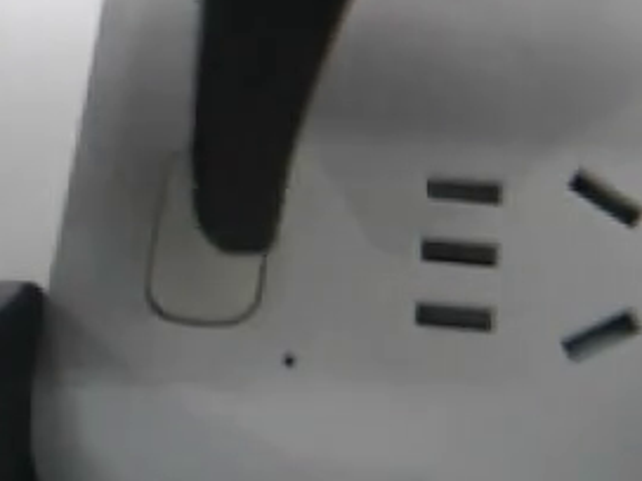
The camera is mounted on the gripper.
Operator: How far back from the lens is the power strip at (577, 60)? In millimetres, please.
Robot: Approximately 108mm
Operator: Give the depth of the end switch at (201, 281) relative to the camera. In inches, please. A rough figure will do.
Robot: Approximately 4in
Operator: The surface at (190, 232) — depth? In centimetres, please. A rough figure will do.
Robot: Approximately 11cm
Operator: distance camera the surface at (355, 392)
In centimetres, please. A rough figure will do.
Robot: Approximately 10cm
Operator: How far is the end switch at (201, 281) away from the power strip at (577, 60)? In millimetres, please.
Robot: Approximately 41mm
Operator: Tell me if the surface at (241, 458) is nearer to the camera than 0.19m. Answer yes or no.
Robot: Yes
